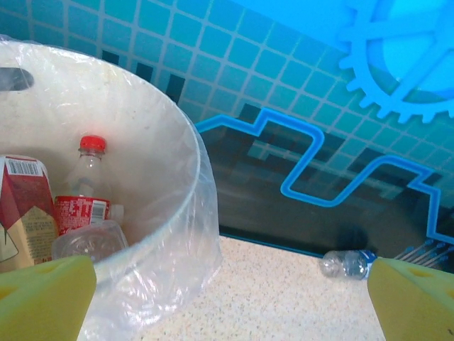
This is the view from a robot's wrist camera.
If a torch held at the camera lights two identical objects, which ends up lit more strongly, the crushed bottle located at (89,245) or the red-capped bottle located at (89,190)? the crushed bottle
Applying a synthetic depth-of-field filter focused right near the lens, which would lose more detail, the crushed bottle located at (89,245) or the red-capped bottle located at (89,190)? the red-capped bottle
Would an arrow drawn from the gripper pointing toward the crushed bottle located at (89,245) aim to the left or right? left
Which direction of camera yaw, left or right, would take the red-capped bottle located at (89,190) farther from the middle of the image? right
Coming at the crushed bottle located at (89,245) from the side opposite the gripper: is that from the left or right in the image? left
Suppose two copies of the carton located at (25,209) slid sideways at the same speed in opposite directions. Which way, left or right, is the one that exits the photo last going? right
